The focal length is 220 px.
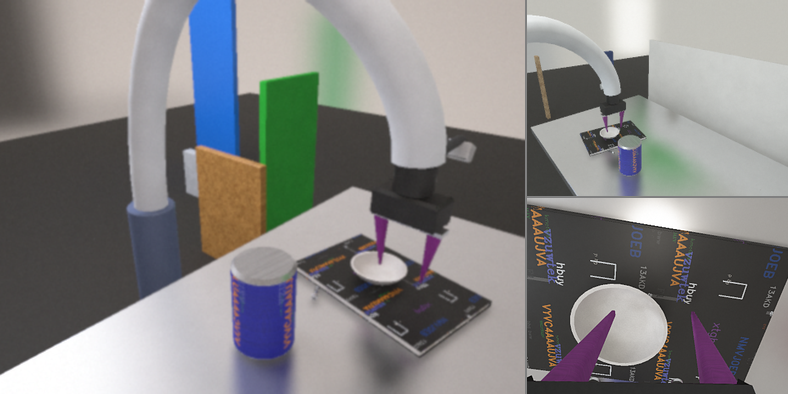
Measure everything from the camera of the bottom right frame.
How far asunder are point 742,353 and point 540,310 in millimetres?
188

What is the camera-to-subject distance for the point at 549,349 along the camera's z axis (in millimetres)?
214

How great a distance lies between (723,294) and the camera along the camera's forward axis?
17.7 cm

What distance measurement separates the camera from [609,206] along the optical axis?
16.3 centimetres

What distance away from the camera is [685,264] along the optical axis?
0.17 m

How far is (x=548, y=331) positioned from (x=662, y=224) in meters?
0.14

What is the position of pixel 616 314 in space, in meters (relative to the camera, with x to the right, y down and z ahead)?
(-0.035, 0.016, 0.188)

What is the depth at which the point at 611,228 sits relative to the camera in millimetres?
161

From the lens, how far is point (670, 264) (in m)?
0.17

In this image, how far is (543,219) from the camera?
16.2cm

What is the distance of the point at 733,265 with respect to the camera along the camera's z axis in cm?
16.6

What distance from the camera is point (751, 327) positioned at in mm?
189

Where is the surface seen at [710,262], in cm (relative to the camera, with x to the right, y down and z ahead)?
(4.2, -2.6, 16.6)

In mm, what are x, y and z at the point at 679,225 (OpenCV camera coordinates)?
(17, -54, 165)
